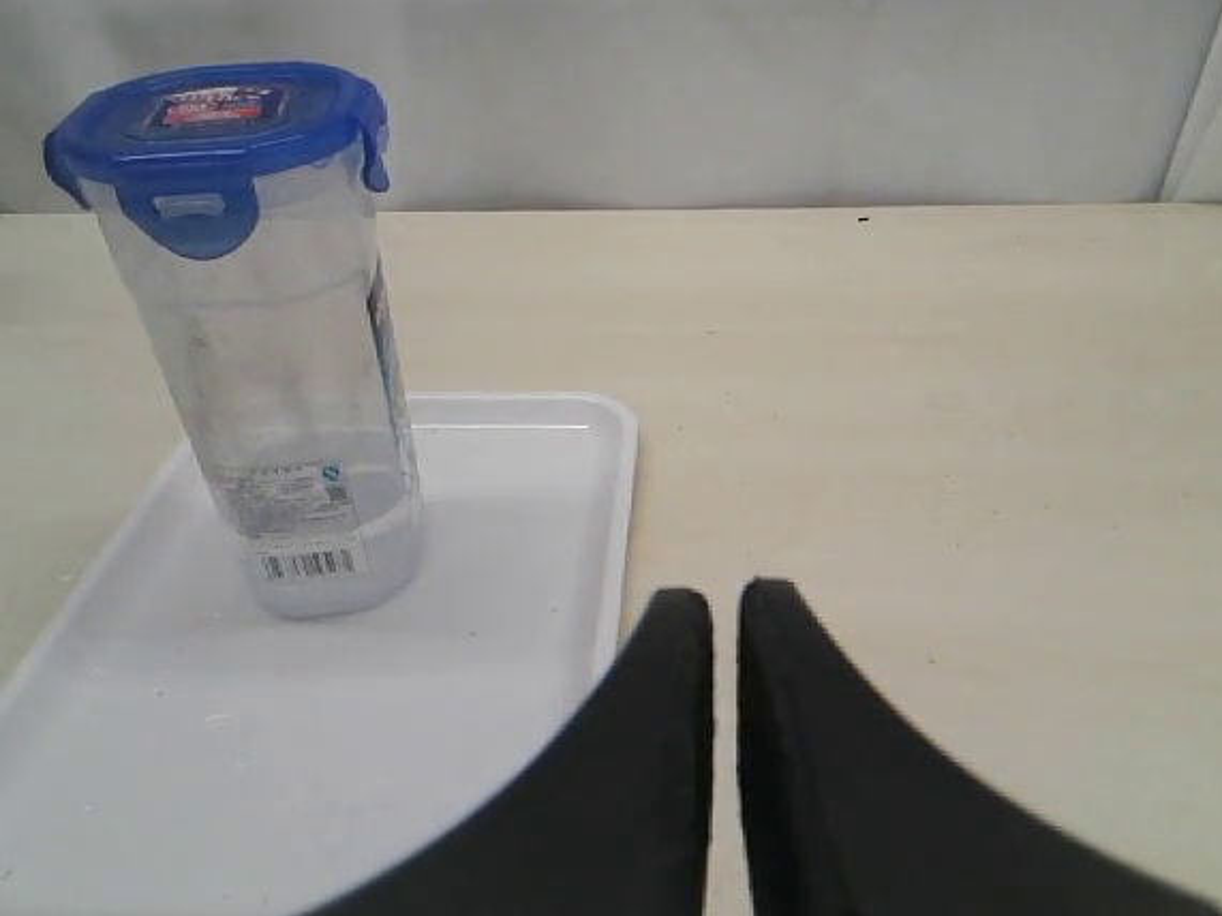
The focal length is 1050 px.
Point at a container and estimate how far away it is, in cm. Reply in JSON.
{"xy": [230, 178], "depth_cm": 28.3}
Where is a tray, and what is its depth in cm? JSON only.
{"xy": [217, 762], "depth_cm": 33.2}
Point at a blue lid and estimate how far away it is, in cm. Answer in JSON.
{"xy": [202, 127], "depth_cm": 29.7}
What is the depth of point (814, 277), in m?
0.612
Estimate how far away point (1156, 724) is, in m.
0.338
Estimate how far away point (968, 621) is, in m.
0.376
